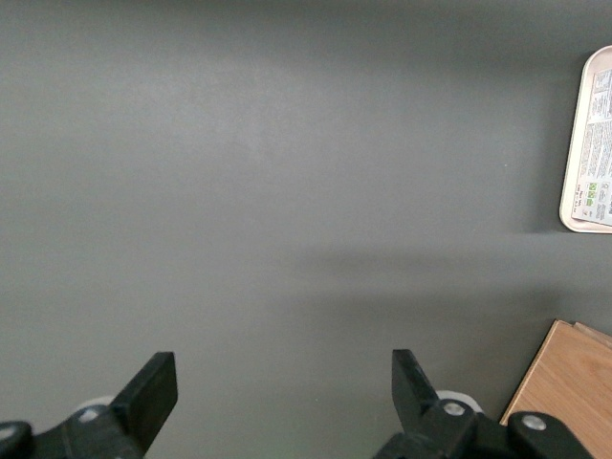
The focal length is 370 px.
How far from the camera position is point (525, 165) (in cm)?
54.7

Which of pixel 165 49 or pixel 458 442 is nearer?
pixel 458 442

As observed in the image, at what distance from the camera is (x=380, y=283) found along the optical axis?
58.5 centimetres

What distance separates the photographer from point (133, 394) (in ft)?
0.364

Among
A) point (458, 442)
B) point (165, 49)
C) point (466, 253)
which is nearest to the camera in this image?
point (458, 442)

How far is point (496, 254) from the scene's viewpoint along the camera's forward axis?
574 mm

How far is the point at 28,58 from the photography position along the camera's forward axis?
515 mm

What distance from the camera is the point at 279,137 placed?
21.29 inches

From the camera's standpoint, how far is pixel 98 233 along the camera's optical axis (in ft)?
1.856

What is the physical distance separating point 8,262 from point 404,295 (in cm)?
61.4

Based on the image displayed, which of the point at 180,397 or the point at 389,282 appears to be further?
the point at 180,397

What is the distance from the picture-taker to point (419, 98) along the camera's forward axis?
1.741ft

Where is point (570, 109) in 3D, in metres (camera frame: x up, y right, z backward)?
(0.180, 0.377, -0.531)

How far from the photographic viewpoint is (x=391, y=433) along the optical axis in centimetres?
68.8

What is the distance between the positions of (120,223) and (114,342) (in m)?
0.200

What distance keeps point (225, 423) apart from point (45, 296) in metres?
0.358

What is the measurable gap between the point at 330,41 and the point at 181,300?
1.470 feet

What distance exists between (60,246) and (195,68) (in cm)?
33.9

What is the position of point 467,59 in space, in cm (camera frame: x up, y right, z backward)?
(24.7, 22.4, -52.0)

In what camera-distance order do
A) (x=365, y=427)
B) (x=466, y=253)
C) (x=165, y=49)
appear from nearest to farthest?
(x=165, y=49) < (x=466, y=253) < (x=365, y=427)

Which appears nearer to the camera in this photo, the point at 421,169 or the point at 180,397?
the point at 421,169

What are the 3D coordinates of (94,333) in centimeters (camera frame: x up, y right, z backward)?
(-16.0, -34.8, -59.7)

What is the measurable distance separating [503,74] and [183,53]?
0.454 metres
